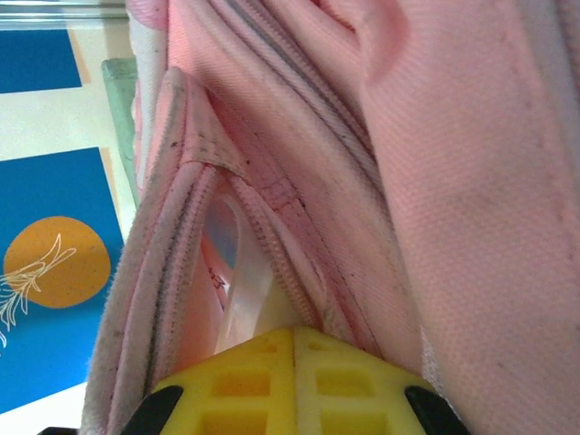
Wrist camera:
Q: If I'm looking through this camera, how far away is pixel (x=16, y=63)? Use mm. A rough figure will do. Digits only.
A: 590
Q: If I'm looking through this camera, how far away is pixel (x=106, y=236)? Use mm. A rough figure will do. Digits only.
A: 657
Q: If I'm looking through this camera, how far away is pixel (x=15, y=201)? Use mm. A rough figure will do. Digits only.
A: 597
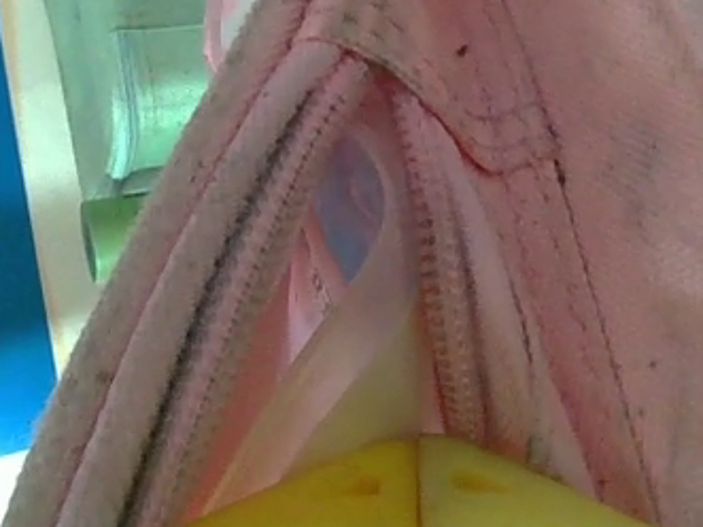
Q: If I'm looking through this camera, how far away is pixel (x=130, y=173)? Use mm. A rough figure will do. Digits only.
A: 496
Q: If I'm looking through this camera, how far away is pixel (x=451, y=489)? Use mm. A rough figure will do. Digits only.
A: 80
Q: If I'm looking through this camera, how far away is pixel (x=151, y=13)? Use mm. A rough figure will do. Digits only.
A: 436
